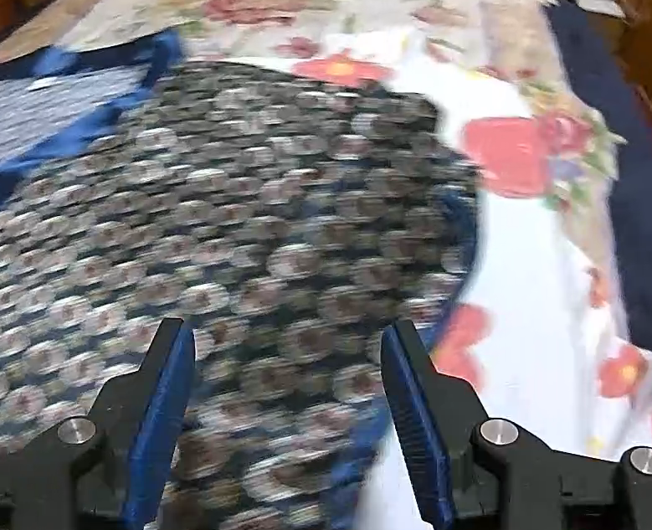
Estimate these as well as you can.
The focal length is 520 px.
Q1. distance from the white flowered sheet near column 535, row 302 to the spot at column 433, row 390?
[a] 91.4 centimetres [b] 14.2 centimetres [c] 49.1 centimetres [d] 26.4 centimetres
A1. b

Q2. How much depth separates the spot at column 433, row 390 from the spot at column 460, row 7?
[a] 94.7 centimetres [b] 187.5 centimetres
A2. a

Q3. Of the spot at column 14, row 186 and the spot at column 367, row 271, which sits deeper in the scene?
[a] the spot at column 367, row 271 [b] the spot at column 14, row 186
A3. b

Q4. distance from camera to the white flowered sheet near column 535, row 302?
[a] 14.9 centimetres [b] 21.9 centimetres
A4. b

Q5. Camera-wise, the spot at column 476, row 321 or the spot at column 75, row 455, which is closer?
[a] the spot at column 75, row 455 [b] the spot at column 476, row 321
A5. a

